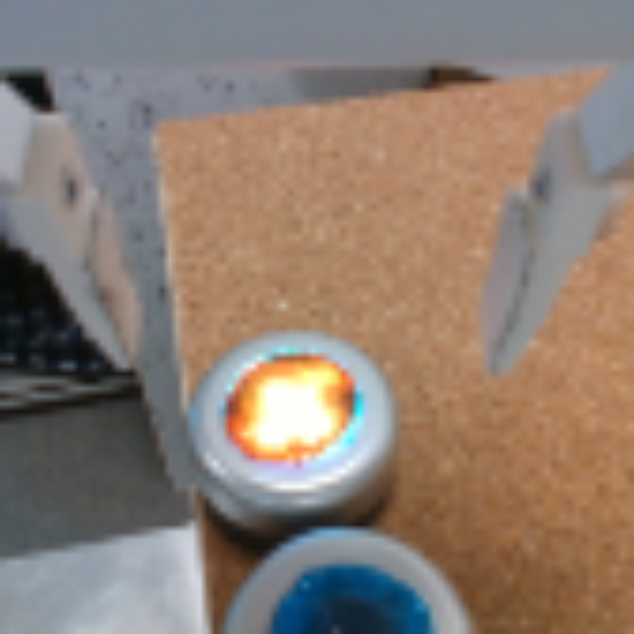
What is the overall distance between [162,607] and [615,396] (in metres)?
0.49

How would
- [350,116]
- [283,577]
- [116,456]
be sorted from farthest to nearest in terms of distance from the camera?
[116,456], [350,116], [283,577]

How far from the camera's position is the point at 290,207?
372 mm

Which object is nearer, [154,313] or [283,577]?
[283,577]

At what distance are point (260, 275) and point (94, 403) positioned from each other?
161.2cm

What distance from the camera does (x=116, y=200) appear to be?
3.779ft

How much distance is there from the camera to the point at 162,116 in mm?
1061

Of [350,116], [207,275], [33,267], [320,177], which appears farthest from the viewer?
[33,267]

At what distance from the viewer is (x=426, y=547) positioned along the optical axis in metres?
0.26

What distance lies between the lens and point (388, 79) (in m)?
1.10

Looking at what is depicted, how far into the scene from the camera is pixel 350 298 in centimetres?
33.5

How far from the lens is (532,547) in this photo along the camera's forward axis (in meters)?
0.26

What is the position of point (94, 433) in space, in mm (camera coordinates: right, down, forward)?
(-522, 264, 1809)

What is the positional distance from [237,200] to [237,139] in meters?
0.05

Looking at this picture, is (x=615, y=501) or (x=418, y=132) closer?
(x=615, y=501)

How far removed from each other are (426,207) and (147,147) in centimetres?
79.9

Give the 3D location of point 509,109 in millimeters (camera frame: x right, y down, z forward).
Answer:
(97, -110, 420)

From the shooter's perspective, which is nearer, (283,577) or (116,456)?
(283,577)

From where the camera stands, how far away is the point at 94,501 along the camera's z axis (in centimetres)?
169.5

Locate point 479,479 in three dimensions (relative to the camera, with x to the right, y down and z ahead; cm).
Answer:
(5.4, 5.7, 27.9)

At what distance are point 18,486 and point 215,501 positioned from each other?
163.3 cm

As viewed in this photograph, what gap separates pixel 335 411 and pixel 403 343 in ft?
0.26

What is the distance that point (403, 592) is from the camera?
0.687 ft
